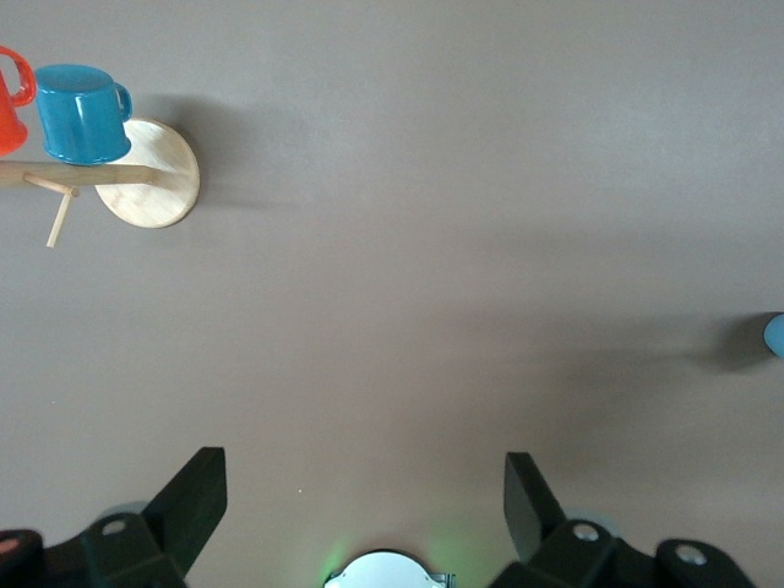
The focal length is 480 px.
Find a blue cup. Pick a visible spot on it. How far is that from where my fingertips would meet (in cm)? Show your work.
Where the fingertips would meet: pixel (366, 478), depth ≈ 16.4 cm
Blue cup: pixel (86, 107), depth ≈ 42.9 cm
Ahead = object depth − fingertip depth = 42.9 − 16.4 = 26.5 cm
Right of the fingertips ≈ -27.2 cm
Down from the fingertips ≈ -23.7 cm
Straight-line distance = √(ahead² + right² + down²) = √(26.5² + (-27.2)² + (-23.7)²) = 44.8 cm
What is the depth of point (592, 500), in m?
0.69
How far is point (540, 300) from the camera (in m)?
0.62
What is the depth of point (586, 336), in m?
0.63
